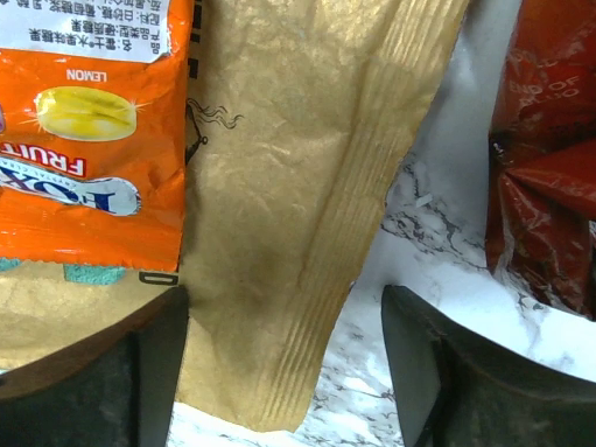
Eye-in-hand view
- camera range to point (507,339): 6 in
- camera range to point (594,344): 6 in
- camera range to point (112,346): 4 in
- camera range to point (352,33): 4 in
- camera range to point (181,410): 7 in
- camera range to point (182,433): 8 in
